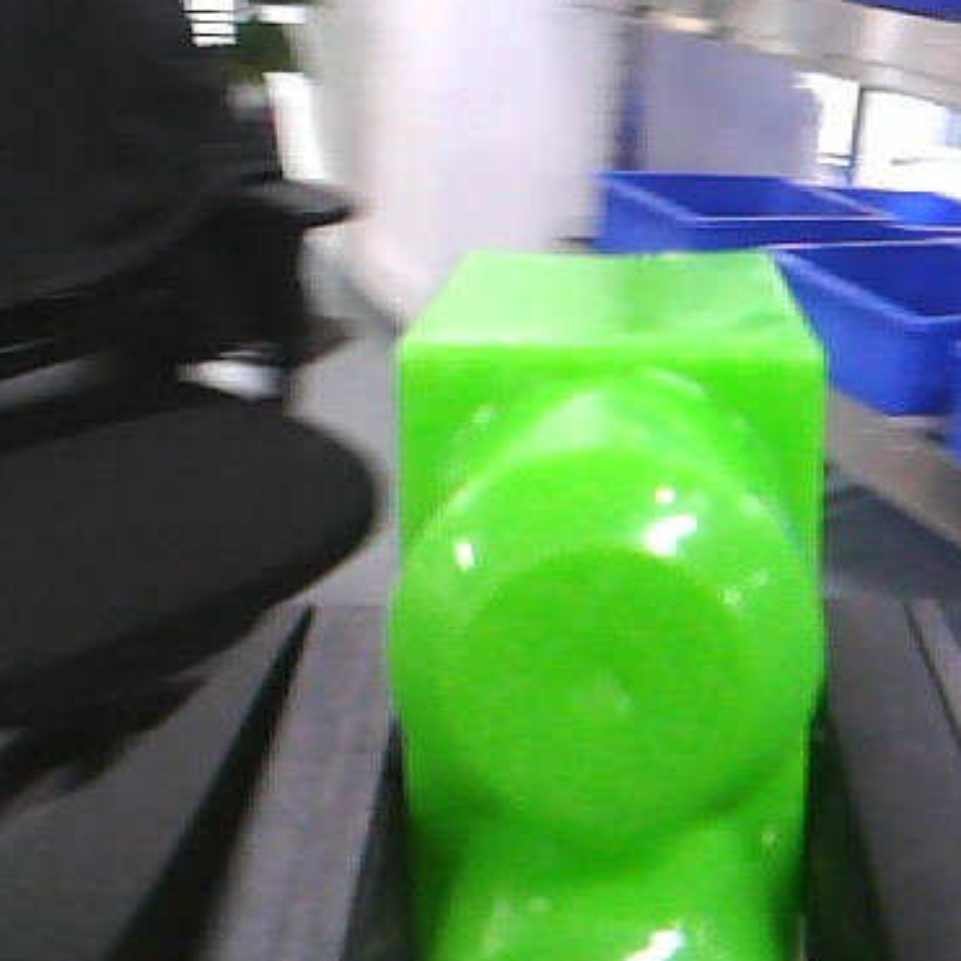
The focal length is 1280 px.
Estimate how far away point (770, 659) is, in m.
0.082
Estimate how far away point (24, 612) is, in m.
1.104
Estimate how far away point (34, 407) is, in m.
1.449
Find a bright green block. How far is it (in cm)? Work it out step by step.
Location: (604, 625)
Edges: (392, 624), (819, 629)
Apparent size = sqrt((819 - 392)^2 + (629 - 624)^2) = 427 px
True size: about 2.8 cm
Distance = focal length * true size / apparent size = 1280 * 2.8 / 427 = 8.4 cm
